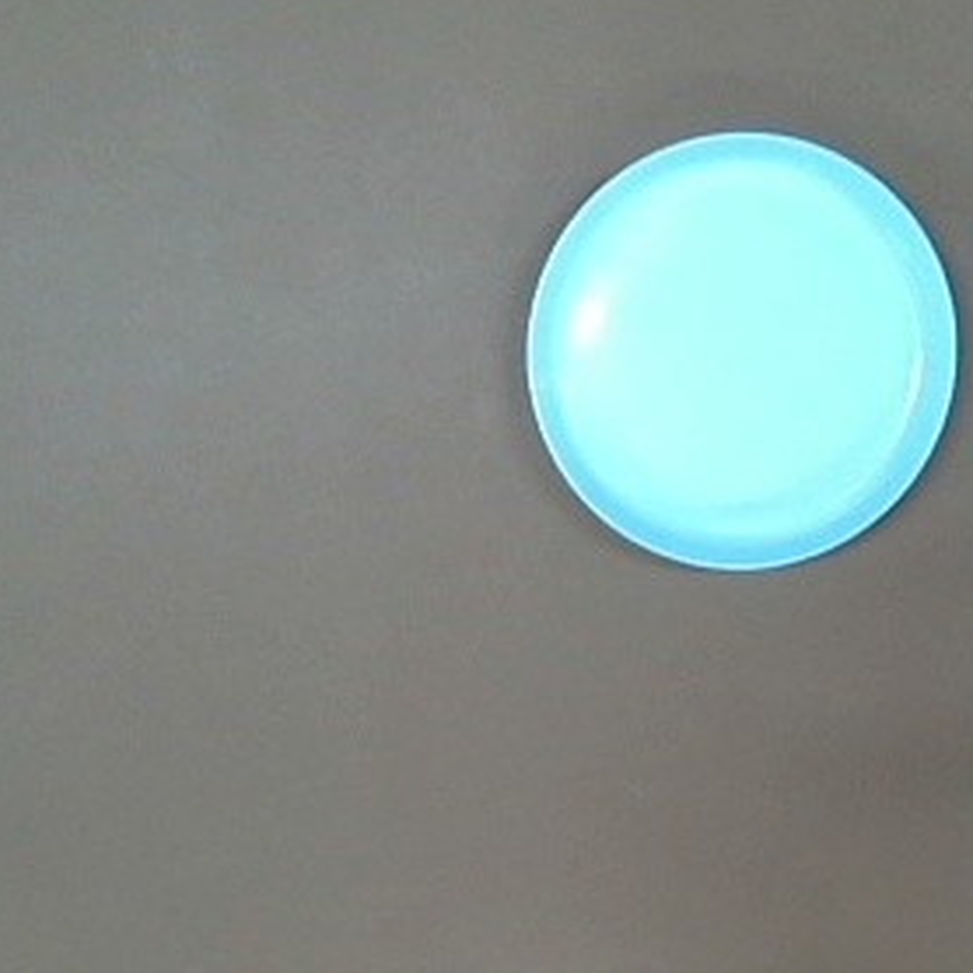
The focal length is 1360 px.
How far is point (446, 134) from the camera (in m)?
0.593
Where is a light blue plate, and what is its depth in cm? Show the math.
Pixel: (740, 327)
Endpoints: (742, 134), (742, 568)
Size in pixels = 568 - 134 = 434 px
Actual size ~ 18.5 cm
Depth = focal length * actual size / size in pixels = 1360 * 18.5 / 434 = 58.0 cm
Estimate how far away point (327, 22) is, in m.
0.586
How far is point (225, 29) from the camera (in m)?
0.588
